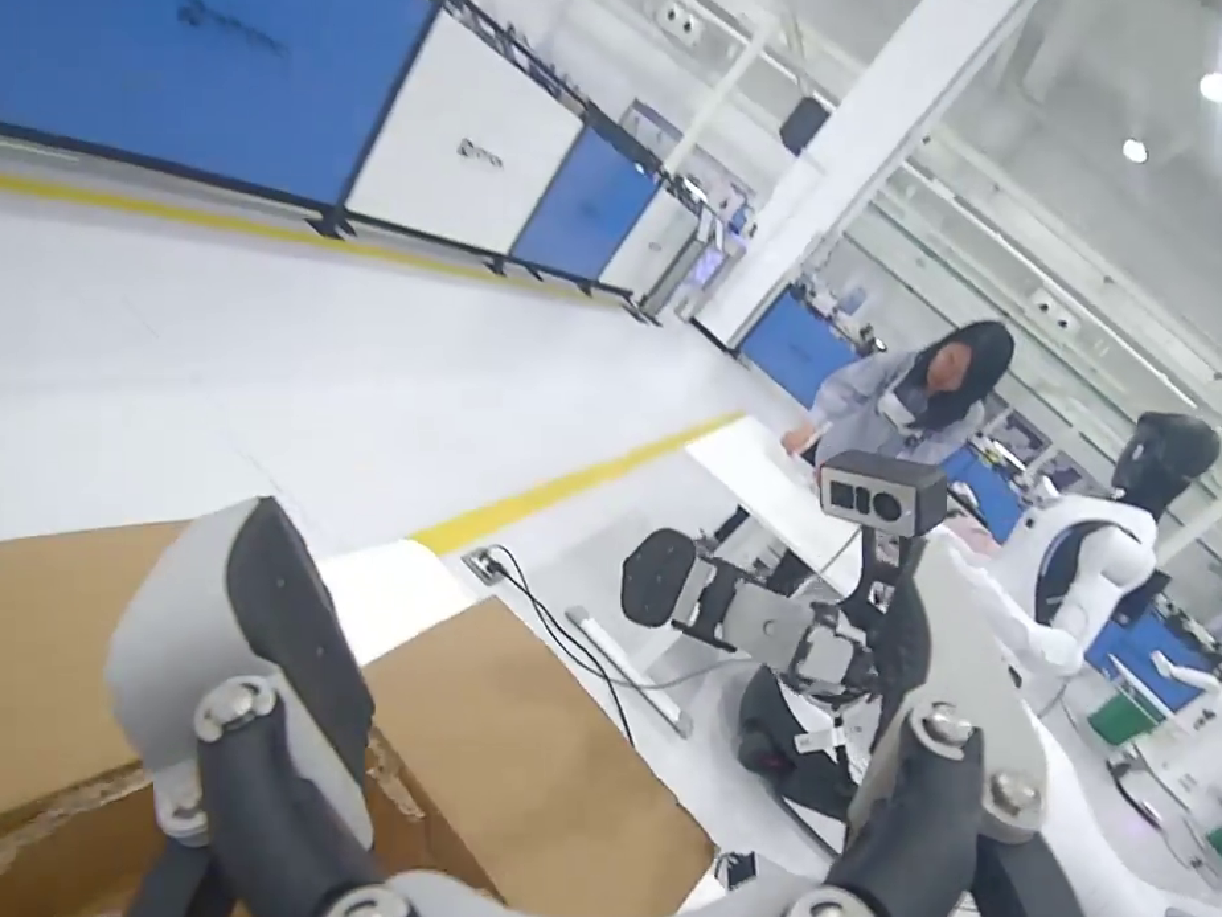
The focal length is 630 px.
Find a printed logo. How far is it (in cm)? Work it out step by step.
Location: (191, 12)
Edge pixels: (178, 6), (276, 39)
Size in pixels = √((276 - 178)² + (39 - 6)²) = 103 px
Physical size ≈ 30.2 cm
Depth = focal length · physical size / size in pixels = 630 · 30.2 / 103 = 184.7 cm
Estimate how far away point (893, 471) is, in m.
0.343
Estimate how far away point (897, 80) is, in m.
5.778
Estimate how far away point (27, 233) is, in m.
1.565
